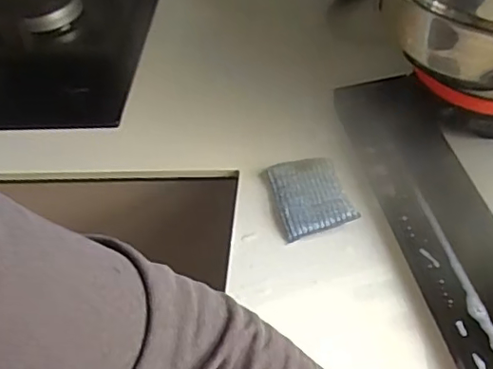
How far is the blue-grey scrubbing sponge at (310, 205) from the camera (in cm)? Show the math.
Opposite edges: (272, 210), (343, 186)
True size ≈ 9.2 cm
Apparent size = √((343 − 272)² + (210 − 186)²) = 75 px
Focal length ≈ 550 px
Distance from the camera = focal length × true size / apparent size = 550 × 9.2 / 75 = 67.5 cm
